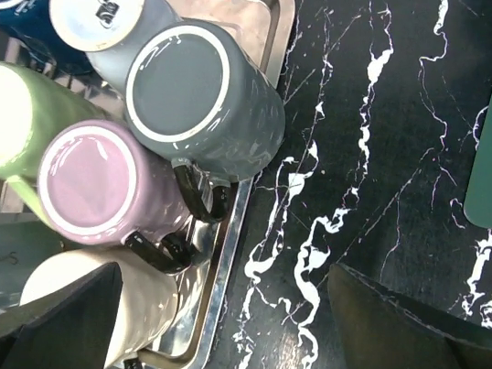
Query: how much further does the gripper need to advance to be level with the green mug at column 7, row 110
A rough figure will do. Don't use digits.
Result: thirteen centimetres
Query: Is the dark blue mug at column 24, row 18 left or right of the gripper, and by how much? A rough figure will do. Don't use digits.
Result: left fourteen centimetres
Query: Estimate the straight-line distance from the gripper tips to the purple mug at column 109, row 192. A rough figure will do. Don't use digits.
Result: eleven centimetres
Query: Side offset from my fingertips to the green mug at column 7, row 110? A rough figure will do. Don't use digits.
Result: left fifteen centimetres
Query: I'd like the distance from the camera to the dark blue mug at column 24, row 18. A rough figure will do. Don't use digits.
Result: twenty-five centimetres
